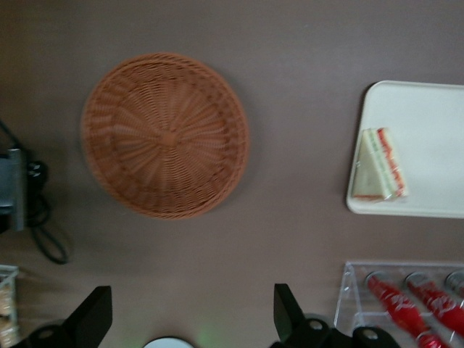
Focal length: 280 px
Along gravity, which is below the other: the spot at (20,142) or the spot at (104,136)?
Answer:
The spot at (20,142)
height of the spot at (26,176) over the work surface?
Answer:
About 49 millimetres
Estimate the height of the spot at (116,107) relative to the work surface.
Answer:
About 18 millimetres
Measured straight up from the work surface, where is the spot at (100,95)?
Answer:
About 51 millimetres
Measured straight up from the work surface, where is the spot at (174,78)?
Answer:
About 19 millimetres
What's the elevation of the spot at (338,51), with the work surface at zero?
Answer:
About 0 millimetres
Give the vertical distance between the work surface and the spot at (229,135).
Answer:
About 16 millimetres
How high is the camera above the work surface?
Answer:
About 547 millimetres
